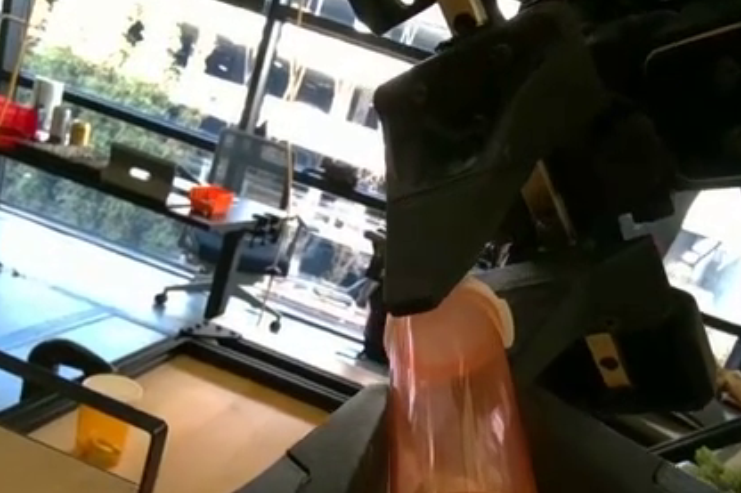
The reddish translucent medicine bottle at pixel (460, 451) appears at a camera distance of 89mm.
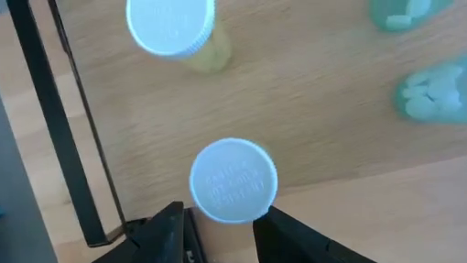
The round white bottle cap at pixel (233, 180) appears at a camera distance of 82mm.
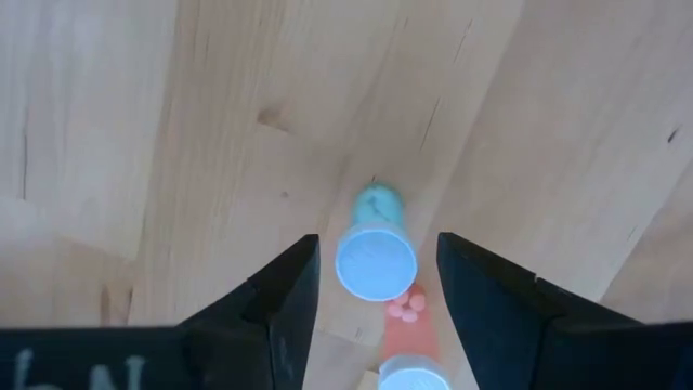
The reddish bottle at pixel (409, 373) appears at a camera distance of 127mm.
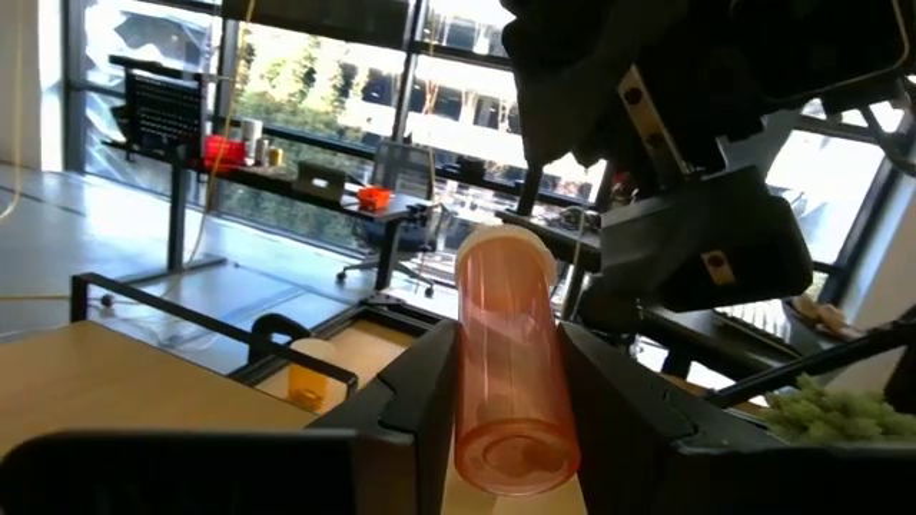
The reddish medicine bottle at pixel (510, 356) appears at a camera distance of 96mm.
